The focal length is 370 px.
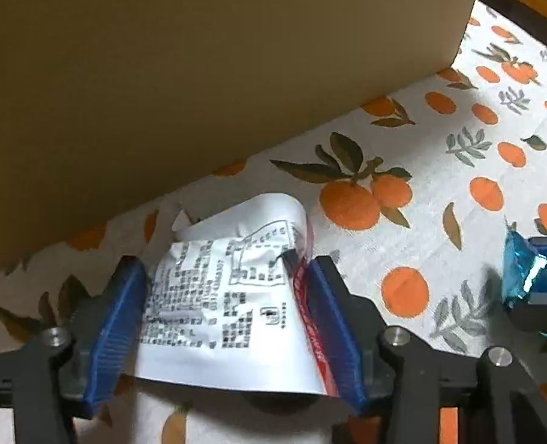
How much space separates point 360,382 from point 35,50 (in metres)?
0.108

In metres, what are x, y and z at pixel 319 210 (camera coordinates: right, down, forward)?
(0.019, -0.004, 0.151)

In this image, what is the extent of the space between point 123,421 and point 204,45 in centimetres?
12.3

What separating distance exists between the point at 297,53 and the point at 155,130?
59mm

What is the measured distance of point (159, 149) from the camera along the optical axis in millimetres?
126

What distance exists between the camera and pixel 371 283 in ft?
0.442

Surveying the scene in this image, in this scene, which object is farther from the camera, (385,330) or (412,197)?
(412,197)

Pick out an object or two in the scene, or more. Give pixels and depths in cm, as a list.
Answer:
- plain cardboard box (142, 41): 8.7 cm
- white snack pouch (225, 299): 10.4 cm

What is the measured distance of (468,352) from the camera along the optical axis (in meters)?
0.120

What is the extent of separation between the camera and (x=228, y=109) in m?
0.130

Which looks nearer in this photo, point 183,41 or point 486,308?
point 183,41

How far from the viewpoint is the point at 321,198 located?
0.154 m

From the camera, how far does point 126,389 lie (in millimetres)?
107

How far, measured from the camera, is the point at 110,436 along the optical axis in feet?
0.321

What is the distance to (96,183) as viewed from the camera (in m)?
0.120

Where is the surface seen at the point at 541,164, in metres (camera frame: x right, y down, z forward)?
(0.160, -0.027, 0.175)

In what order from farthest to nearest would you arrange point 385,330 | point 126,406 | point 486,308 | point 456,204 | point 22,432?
point 456,204 → point 486,308 → point 126,406 → point 385,330 → point 22,432

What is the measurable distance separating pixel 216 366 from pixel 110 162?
0.075 m
